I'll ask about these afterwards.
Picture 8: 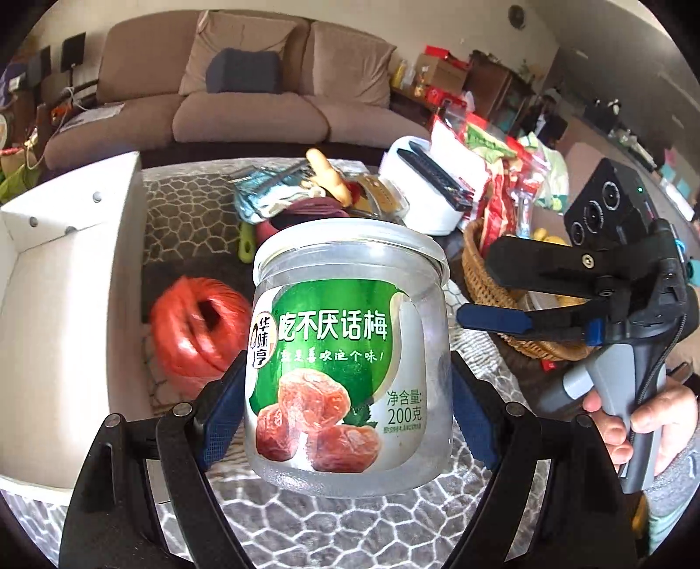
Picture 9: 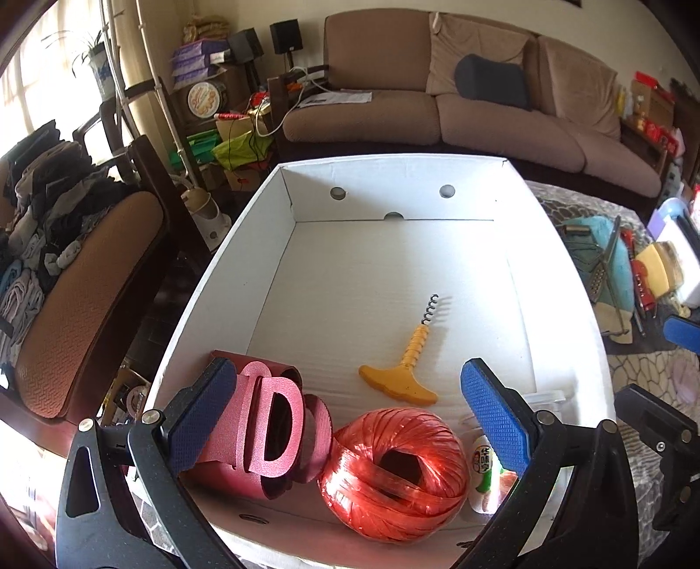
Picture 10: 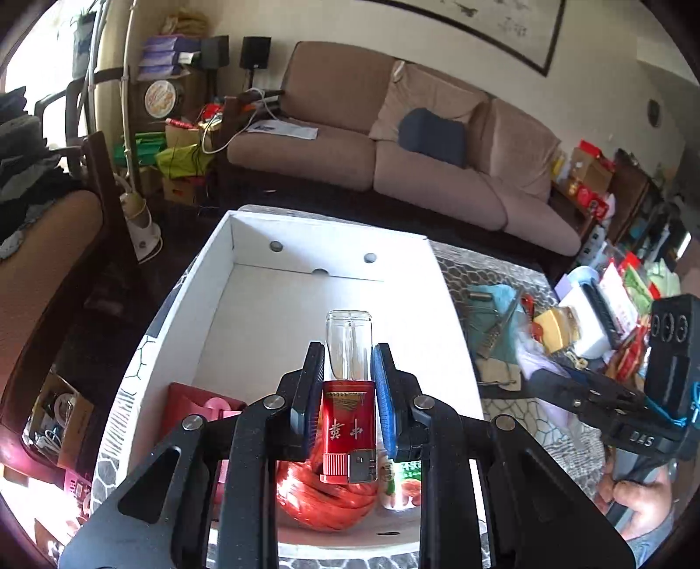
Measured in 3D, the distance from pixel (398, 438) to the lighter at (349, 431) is 34mm.
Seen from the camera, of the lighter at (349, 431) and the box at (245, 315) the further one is the box.
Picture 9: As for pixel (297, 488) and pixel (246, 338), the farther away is pixel (246, 338).
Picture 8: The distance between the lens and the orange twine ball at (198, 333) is 167mm.
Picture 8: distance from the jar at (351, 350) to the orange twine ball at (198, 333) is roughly 145mm
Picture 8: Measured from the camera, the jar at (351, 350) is 68mm away.
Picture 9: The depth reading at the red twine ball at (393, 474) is 114mm.
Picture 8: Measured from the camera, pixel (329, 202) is 290mm away.
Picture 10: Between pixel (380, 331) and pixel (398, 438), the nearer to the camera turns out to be pixel (398, 438).
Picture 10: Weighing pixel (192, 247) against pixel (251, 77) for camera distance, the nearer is pixel (192, 247).
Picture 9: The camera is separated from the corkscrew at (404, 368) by 230mm.
